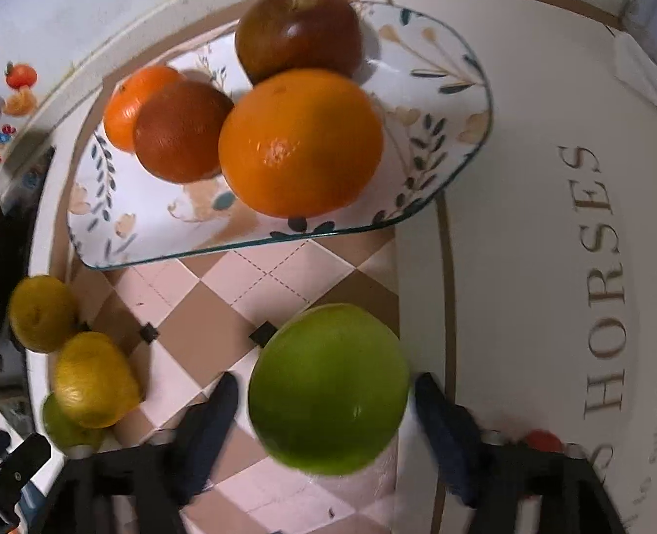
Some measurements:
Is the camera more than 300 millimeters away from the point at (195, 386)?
no
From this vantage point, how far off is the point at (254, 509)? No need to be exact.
The distance from the camera to the point at (254, 509) comes out to 125 millimeters.
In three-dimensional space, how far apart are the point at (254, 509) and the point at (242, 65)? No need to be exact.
Measured point to point, the point at (254, 509) and the point at (242, 65) are 231 millimeters apart.
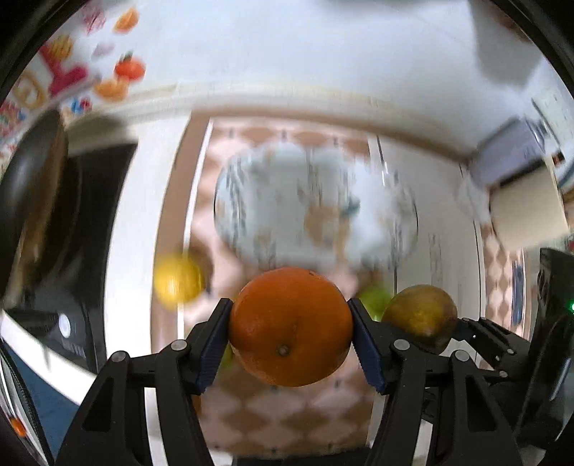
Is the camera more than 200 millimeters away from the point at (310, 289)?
no
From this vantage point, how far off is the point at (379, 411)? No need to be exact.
The distance from the camera to the point at (379, 411) comes out to 231 millimeters.
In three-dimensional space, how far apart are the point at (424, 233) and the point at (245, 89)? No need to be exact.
Measured point to point, the point at (424, 233) and the point at (245, 89) are 374 millimeters apart.
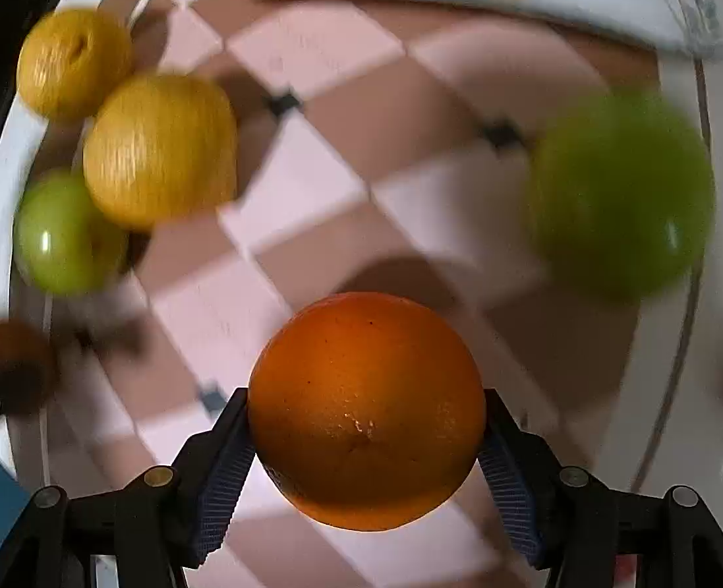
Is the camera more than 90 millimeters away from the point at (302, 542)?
yes
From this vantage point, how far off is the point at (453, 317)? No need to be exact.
The distance from the camera to the point at (453, 317) comes out to 126 millimeters.
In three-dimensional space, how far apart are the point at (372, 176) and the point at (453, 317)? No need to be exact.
Measured point to point, the point at (372, 176) and the point at (453, 317) are 53 millimeters apart.
